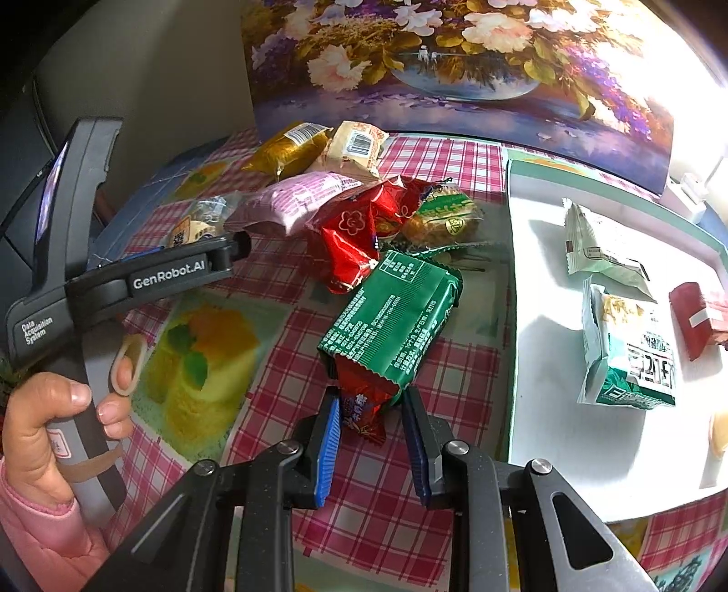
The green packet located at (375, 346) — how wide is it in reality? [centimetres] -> 4.1 centimetres
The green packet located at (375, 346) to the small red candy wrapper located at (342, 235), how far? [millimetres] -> 57 millimetres
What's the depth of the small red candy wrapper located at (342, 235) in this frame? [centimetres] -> 13.3 centimetres
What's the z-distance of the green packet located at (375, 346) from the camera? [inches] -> 4.7 inches
